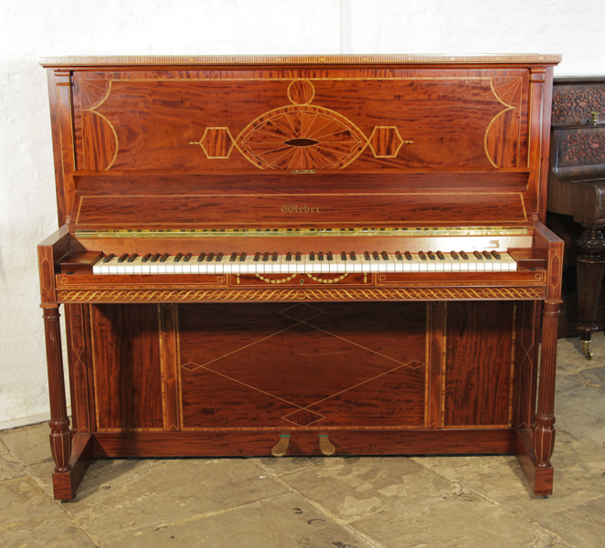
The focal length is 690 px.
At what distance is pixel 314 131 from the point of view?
2.63 meters

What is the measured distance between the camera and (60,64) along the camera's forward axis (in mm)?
2549

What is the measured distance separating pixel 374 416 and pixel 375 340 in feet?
1.12

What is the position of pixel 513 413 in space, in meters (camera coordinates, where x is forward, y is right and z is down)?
(2.84, 0.87, 0.58)

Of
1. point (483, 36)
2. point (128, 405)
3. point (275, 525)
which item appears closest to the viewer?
point (275, 525)

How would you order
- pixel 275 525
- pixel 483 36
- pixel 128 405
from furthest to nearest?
pixel 483 36 > pixel 128 405 > pixel 275 525

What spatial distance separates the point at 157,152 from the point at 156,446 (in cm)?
121

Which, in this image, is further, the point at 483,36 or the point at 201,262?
the point at 483,36

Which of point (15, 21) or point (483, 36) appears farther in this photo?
point (483, 36)

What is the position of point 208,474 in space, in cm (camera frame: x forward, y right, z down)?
(277, -38, 81)

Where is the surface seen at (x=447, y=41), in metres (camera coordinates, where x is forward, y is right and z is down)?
(3.86, 0.81, -1.31)

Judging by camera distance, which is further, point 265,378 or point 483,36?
point 483,36

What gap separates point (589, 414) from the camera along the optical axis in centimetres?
331

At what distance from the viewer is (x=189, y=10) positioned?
3.22 meters

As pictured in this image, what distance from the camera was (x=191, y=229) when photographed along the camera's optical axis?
2.59m

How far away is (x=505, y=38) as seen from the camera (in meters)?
4.02

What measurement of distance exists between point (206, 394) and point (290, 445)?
41 cm

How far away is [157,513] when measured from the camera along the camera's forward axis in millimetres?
2498

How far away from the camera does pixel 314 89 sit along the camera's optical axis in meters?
2.61

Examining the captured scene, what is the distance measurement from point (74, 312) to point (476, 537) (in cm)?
173

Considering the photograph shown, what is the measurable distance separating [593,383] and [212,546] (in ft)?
7.69

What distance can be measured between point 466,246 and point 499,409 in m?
0.74

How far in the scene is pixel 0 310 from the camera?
10.4ft
